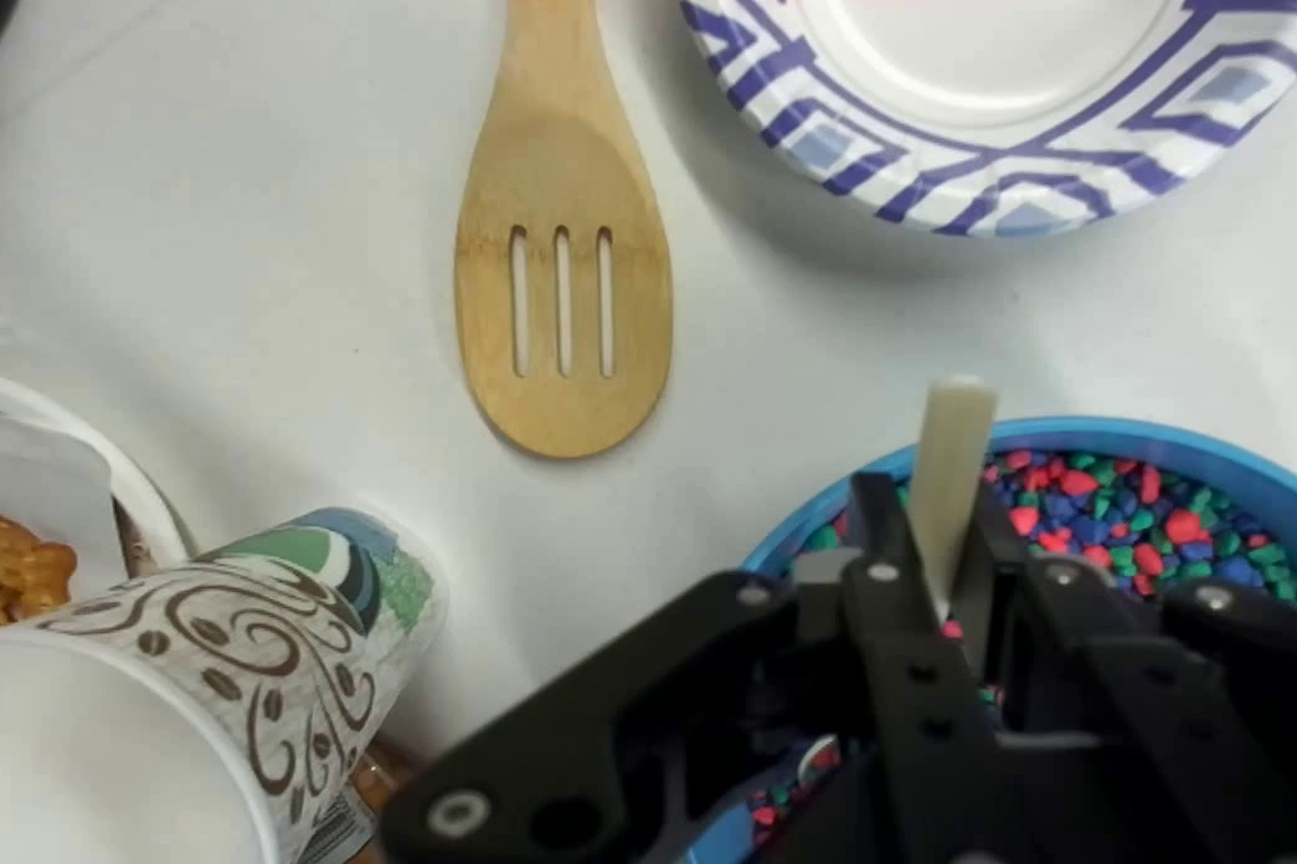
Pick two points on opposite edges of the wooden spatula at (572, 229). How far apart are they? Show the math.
Actual size ≈ 5.5 cm
Edge pixels: (458, 229), (662, 229)
Apparent size = 662 - 458 = 204 px
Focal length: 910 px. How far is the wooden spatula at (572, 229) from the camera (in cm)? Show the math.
Distance from the camera = focal length * actual size / apparent size = 910 * 5.5 / 204 = 24.5 cm
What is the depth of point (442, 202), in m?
0.250
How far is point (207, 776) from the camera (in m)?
0.177
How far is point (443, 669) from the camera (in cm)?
28.9
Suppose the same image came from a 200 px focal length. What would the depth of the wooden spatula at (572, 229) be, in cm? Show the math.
Distance from the camera = focal length * actual size / apparent size = 200 * 5.5 / 204 = 5.4 cm
